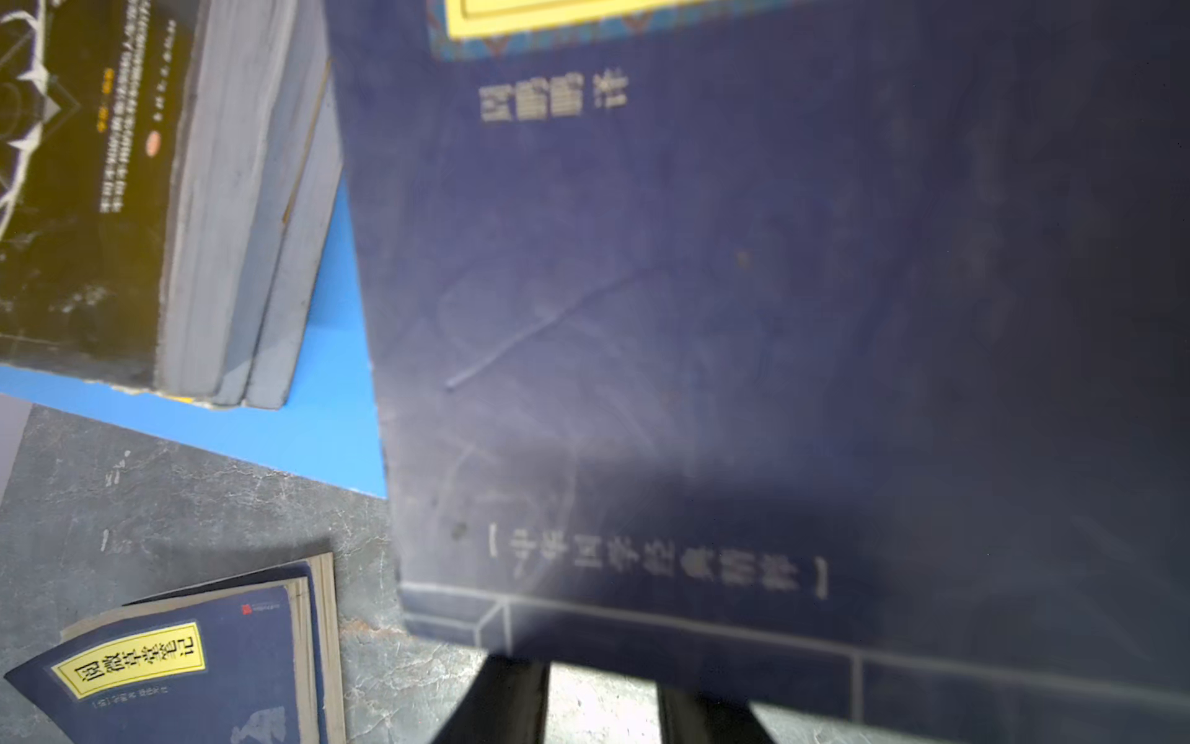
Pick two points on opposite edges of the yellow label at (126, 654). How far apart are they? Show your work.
Physical span ≈ 2.9 cm
Edges: (122, 638), (133, 682)
Span in the image = sqrt((133 - 122)^2 + (682 - 638)^2) = 45 px
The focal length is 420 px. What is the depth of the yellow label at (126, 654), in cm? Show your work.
Distance from the camera = focal length * physical span / span in the image = 420 * 2.9 / 45 = 27.1 cm
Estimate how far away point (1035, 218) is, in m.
0.049
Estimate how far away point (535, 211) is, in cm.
6.3
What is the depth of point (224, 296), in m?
0.117
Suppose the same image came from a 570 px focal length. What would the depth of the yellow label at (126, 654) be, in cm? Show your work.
Distance from the camera = focal length * physical span / span in the image = 570 * 2.9 / 45 = 36.7 cm
